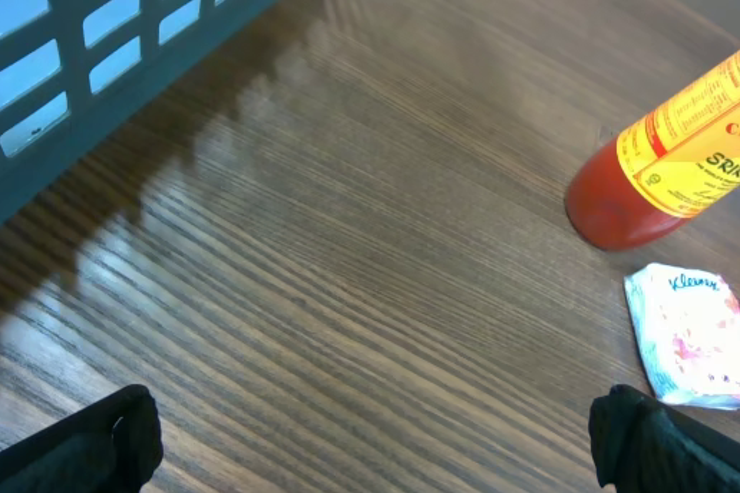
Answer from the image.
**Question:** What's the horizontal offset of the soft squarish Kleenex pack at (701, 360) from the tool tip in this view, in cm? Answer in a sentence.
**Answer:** Relative to the jaws, the side-to-side position of the soft squarish Kleenex pack at (701, 360) is 16.2 cm right.

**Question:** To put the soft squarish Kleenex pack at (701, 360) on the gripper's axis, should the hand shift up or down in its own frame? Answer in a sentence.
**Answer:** In the gripper's frame, pointing straight at the soft squarish Kleenex pack at (701, 360) requires the gripper to move down.

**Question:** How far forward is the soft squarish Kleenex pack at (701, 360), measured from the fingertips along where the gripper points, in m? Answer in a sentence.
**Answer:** Along the tool axis, the soft squarish Kleenex pack at (701, 360) sits beyond the tool tip by 0.114 m.

